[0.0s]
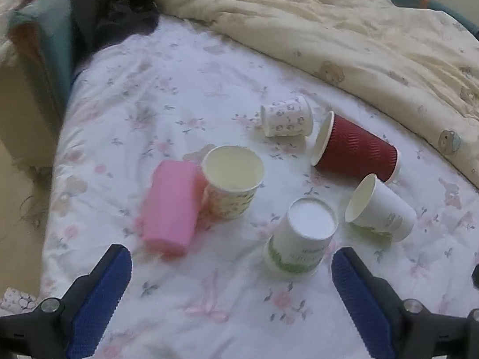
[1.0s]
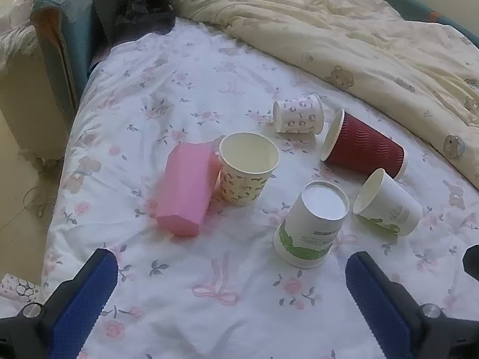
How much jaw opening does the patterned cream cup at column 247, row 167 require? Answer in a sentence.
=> For the patterned cream cup at column 247, row 167, the width is 0.063 m.
